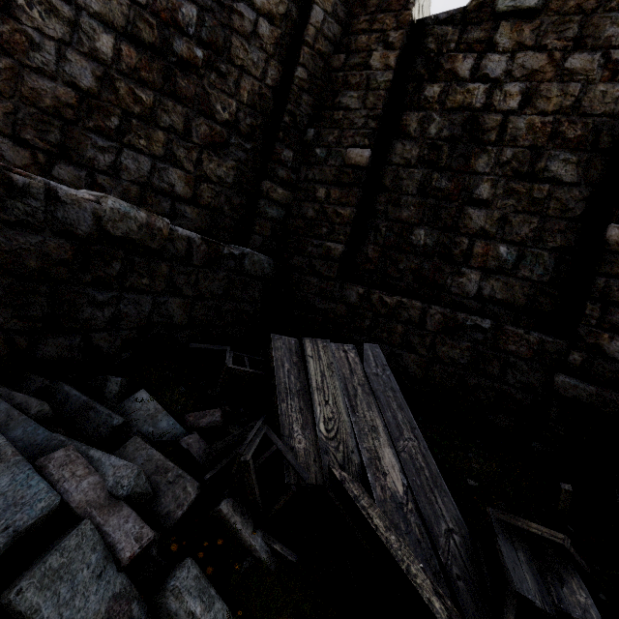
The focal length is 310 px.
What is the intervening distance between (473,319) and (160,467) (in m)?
4.37

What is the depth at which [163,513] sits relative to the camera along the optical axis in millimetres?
2000

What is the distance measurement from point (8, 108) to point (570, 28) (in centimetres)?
782

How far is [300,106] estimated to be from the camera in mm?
5543

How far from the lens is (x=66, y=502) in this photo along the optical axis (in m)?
1.61

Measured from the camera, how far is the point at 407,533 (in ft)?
7.80

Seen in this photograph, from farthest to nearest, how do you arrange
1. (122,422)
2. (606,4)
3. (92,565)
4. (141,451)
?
(606,4) → (122,422) → (141,451) → (92,565)

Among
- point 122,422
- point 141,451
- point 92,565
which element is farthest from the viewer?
point 122,422

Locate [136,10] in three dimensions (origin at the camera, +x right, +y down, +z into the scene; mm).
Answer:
(-2460, -4265, 4410)

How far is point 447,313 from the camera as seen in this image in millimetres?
4754

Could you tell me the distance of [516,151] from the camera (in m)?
4.66

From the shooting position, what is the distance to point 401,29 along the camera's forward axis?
5.16 meters

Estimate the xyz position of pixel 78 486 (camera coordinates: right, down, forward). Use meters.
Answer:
(-1.24, 0.96, 1.67)

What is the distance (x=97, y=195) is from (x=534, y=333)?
5467 mm

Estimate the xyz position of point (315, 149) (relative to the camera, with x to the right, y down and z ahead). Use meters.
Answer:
(0.12, -2.95, 5.70)

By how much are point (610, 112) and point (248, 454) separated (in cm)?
622

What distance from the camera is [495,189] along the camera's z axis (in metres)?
4.76

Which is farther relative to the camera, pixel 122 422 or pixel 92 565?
pixel 122 422

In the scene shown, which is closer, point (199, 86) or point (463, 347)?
point (463, 347)

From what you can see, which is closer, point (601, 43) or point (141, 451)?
point (141, 451)

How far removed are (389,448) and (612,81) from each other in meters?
5.72

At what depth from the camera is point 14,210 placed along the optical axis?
2.27 meters

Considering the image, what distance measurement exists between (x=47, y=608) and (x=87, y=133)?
17.6ft
